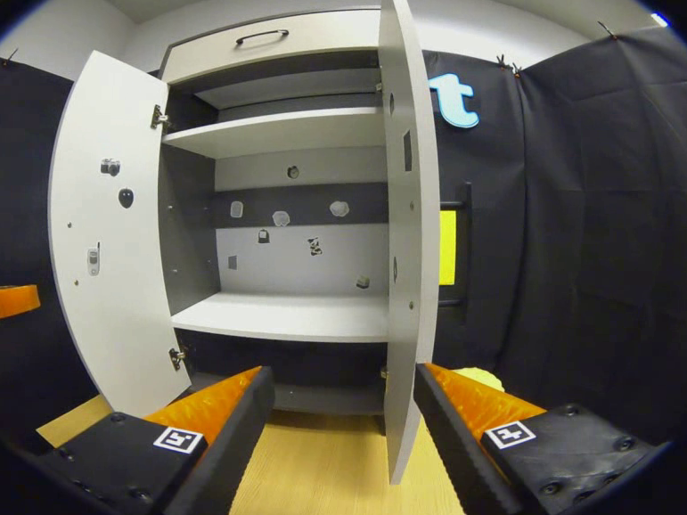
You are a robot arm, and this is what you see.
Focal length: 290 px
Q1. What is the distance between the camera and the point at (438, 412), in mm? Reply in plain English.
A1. It's roughly 101 mm from the lens.

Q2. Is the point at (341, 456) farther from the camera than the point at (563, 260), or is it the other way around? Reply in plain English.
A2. The farther one is the point at (563, 260).

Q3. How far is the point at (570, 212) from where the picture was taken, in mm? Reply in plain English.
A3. It's 700 mm away.

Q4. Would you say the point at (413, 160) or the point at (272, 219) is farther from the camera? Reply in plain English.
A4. the point at (272, 219)

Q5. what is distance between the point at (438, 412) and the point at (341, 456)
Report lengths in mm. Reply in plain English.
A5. I get 504 mm.

